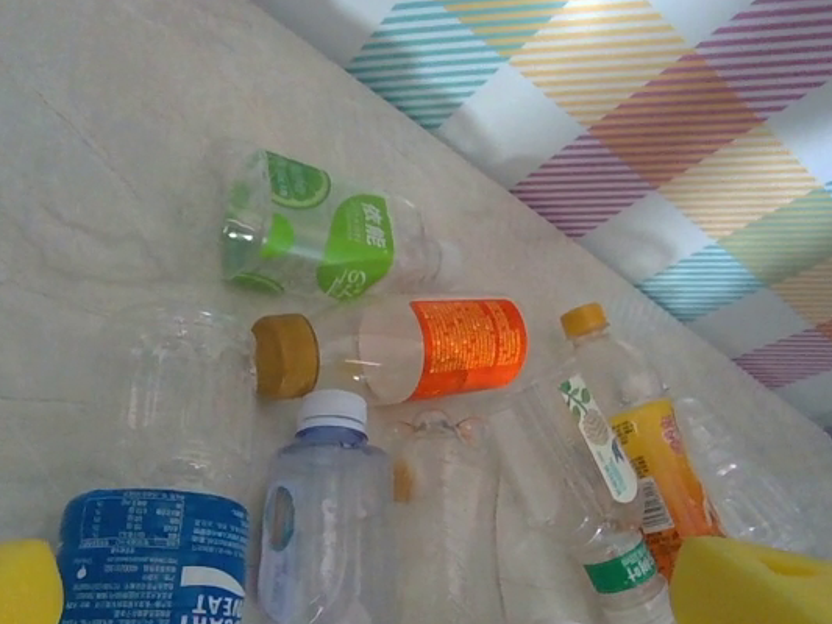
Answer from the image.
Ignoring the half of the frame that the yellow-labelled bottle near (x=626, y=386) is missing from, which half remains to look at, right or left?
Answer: right
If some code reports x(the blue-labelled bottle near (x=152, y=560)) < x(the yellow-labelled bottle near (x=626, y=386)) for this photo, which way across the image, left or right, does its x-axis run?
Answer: right
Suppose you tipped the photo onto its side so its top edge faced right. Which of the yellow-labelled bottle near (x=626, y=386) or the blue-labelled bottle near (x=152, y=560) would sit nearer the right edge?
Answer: the yellow-labelled bottle
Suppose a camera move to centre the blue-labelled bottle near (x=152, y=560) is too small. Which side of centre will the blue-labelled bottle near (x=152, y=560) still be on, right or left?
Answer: left
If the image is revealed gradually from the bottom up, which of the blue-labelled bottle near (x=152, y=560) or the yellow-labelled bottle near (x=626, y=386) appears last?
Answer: the yellow-labelled bottle
